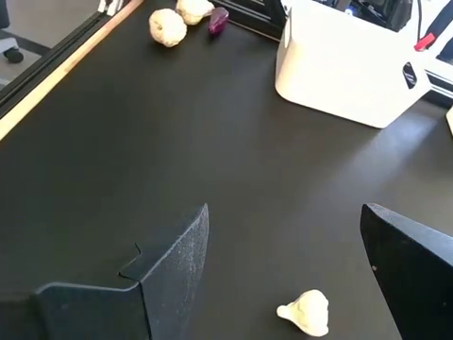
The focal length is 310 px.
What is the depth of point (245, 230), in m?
0.286
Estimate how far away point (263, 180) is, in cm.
32.7
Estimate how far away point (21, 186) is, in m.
0.244
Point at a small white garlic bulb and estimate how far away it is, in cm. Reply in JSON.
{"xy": [305, 313], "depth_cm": 24.0}
